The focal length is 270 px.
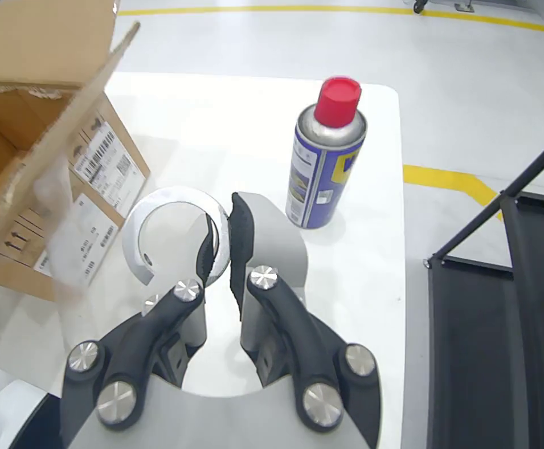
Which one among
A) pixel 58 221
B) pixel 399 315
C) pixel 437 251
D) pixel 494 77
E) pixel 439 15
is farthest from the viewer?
pixel 439 15

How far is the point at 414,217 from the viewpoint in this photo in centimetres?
107.3

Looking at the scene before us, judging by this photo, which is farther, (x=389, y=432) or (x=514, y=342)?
(x=514, y=342)

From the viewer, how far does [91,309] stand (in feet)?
1.08

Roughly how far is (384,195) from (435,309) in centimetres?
61.3

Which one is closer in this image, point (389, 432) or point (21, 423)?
point (389, 432)

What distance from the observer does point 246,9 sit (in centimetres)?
194.5

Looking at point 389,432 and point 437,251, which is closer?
point 389,432

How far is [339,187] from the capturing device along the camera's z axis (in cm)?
29.7

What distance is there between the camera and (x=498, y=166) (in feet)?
4.04

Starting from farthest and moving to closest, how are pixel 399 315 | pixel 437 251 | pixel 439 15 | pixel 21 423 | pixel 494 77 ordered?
pixel 439 15, pixel 494 77, pixel 437 251, pixel 21 423, pixel 399 315

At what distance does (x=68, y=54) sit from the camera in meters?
0.28

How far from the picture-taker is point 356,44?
170.1 centimetres

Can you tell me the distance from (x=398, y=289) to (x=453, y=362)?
0.62 m

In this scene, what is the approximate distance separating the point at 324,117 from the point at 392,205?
20.9 cm

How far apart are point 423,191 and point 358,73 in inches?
33.87

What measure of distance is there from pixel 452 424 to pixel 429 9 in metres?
2.44

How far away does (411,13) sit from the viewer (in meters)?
1.88

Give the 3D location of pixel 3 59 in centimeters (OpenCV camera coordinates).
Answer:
(-36.4, -22.6, 29.3)

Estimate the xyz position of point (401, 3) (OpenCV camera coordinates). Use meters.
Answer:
(0.950, -1.605, 1.949)

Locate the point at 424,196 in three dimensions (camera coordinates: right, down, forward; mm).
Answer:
(584, -111, 1118)

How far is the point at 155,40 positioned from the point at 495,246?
2.27 metres

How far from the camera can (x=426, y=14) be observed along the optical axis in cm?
188.2
